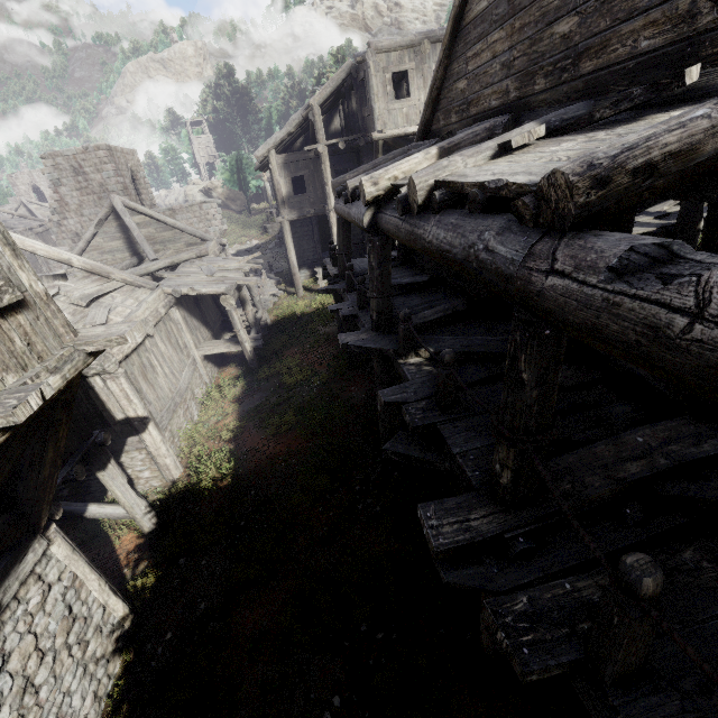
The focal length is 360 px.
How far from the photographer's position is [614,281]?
1.84 metres

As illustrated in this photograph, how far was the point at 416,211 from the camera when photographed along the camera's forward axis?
14.2ft

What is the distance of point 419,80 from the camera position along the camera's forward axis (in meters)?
14.5

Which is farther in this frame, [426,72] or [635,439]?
[426,72]

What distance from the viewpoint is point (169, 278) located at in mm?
14172

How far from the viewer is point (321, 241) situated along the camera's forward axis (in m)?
25.6

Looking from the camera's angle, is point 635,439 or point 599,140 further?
point 635,439

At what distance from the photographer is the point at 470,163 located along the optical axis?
416cm

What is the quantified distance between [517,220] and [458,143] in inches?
151

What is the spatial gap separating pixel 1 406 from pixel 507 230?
4364 mm

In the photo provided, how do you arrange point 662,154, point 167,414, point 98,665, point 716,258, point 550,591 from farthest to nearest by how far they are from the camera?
point 167,414, point 98,665, point 550,591, point 662,154, point 716,258

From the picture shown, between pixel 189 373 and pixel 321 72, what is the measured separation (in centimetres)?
5523

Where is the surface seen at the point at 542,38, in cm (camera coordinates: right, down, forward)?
(248, -434, 486)

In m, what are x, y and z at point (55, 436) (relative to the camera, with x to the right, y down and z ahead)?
(-4.04, 1.04, 4.77)

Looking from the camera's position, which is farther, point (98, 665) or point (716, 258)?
point (98, 665)

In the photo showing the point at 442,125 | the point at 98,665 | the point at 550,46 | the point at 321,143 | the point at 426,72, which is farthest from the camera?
the point at 321,143

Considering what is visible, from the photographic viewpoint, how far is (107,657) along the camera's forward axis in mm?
6324

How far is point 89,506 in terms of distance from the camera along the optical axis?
8508mm

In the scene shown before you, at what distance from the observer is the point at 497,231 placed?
2885 mm

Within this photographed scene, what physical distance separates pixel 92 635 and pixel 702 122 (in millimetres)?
9891

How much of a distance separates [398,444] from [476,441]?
1.04 metres

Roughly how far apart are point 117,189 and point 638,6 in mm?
31021

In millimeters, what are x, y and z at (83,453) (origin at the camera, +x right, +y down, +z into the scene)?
(-5484, 1888, 7148)
